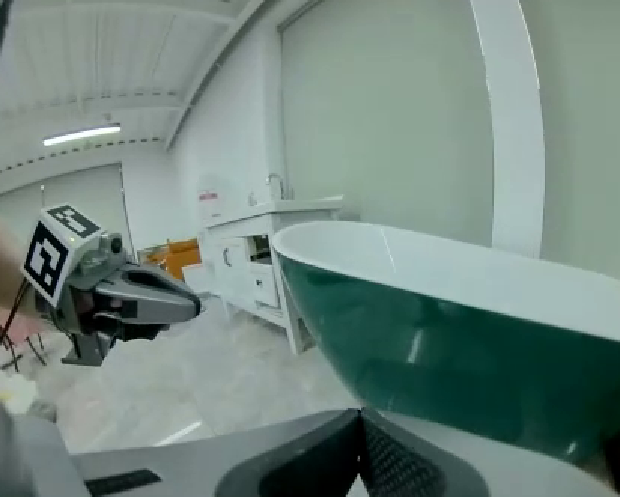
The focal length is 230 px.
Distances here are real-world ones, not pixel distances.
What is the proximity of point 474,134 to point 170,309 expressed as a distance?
1.239m

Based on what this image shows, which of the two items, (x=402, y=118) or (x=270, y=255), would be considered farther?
(x=270, y=255)

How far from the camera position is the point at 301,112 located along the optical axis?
68.07 inches

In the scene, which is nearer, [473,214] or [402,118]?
[473,214]

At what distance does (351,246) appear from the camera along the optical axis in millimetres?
1057

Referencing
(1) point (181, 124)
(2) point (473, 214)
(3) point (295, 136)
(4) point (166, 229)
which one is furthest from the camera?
(4) point (166, 229)

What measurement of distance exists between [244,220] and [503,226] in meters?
1.244

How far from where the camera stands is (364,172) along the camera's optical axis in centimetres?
136.8

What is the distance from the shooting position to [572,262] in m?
0.575

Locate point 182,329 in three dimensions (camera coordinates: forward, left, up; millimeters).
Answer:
(1813, 1112, -629)

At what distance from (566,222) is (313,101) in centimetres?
171.6

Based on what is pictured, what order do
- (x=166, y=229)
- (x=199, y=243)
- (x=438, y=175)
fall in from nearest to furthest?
(x=438, y=175), (x=199, y=243), (x=166, y=229)

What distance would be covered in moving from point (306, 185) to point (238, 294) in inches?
37.05

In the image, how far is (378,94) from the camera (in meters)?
1.216

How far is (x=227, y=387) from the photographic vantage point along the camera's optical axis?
971mm

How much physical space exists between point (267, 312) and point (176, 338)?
0.920 meters

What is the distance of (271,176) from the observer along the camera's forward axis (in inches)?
70.77

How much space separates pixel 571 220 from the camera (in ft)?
1.895

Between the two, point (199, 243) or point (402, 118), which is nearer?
point (402, 118)

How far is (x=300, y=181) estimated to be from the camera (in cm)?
185.3

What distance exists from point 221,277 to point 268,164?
954 millimetres

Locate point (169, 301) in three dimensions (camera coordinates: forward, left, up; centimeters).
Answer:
(21.9, 14.5, -4.7)

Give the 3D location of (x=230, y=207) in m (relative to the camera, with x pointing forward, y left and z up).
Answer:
(2.573, 0.868, 0.464)
